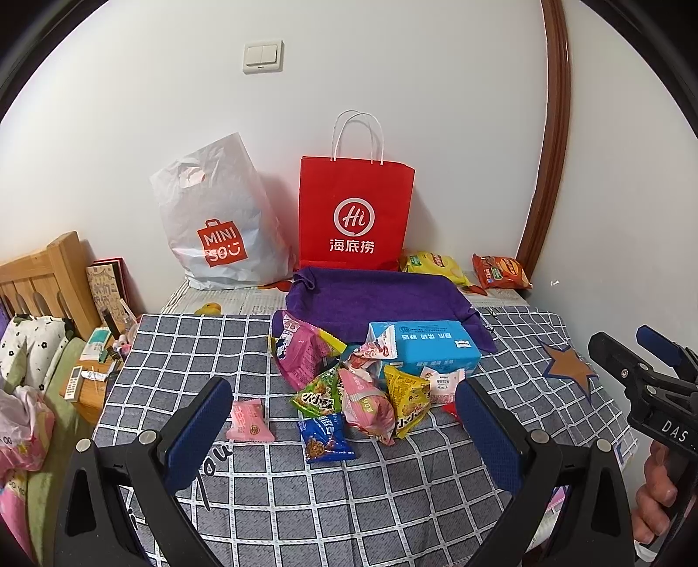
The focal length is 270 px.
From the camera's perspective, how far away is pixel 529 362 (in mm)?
407

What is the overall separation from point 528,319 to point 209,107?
2.934ft

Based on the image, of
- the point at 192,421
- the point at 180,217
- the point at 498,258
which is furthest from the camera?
the point at 498,258

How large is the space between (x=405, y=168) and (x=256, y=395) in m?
0.47

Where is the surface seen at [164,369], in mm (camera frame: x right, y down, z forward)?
(-272, 100, 332)

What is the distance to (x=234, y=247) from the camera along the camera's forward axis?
49.5cm

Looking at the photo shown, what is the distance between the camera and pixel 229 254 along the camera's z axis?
1.633ft

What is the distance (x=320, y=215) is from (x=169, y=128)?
446 mm

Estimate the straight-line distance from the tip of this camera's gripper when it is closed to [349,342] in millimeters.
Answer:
285

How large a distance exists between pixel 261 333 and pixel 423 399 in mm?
275

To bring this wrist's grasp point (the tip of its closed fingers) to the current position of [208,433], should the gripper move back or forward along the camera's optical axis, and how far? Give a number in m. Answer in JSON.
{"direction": "back", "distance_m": 0.052}

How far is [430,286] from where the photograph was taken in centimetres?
59.1

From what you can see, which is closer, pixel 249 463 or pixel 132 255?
pixel 249 463

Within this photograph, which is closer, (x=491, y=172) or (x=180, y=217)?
(x=180, y=217)

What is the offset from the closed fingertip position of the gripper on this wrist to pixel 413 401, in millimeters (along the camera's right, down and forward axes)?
(79, 76, 152)

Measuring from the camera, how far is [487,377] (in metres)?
0.38

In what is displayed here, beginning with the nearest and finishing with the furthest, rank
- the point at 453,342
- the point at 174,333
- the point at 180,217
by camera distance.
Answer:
the point at 453,342 < the point at 174,333 < the point at 180,217

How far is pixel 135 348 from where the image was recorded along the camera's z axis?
35.0 centimetres

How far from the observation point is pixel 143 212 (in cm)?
54.1

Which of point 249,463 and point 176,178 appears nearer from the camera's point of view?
point 249,463

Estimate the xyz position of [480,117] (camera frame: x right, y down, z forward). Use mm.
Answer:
(345, -471, 494)

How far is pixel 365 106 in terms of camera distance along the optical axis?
0.48m

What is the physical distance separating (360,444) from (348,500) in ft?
0.24

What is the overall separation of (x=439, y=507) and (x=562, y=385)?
327 mm

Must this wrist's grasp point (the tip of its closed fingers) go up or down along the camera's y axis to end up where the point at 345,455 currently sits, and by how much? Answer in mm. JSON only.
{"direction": "down", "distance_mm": 126}

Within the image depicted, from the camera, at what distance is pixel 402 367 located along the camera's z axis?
33.4 centimetres

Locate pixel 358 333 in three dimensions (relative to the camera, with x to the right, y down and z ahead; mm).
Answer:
(23, 46, 414)
